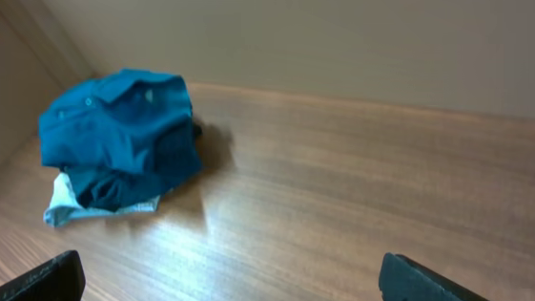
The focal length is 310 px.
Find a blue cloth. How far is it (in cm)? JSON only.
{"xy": [117, 122], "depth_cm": 52.5}
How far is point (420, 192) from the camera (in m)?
0.47
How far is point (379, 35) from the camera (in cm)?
50.2
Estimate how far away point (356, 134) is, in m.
0.57
